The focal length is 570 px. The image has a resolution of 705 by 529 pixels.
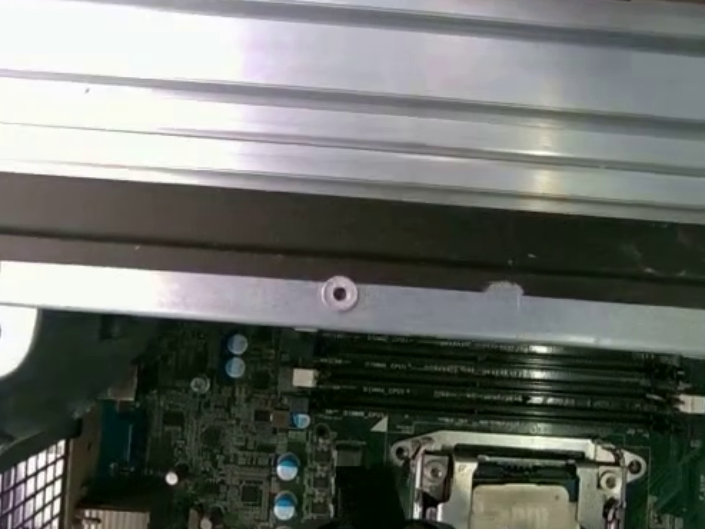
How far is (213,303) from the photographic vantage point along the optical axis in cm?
7.8

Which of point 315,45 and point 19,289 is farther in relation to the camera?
point 315,45

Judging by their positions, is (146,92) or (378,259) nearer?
(378,259)

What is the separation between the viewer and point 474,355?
0.740 feet

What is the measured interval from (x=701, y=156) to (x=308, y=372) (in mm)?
211

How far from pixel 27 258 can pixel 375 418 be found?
17.0cm

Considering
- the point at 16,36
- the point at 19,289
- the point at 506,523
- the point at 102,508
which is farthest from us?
the point at 16,36

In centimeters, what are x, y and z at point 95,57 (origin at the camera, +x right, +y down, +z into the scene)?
(-11.7, -9.4, 25.2)

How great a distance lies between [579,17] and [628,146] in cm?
6.3

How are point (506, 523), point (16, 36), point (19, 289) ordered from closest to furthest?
point (19, 289), point (506, 523), point (16, 36)

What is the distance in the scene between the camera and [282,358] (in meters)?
0.224

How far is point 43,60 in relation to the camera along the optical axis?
0.250 metres

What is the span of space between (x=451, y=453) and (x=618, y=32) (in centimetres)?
20.5

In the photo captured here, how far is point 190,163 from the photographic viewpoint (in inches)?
10.10

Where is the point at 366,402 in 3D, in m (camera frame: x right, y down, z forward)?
(0.005, 0.054, 0.223)

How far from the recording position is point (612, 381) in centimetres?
22.9

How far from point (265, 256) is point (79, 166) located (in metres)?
0.213

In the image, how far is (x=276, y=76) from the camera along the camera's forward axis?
256 mm

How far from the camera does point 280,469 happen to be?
0.212 meters

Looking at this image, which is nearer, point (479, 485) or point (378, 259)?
point (378, 259)

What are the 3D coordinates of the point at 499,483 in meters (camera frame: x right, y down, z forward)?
(0.057, 0.085, 0.220)

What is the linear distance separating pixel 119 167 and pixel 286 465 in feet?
0.494

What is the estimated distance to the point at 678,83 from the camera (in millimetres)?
267
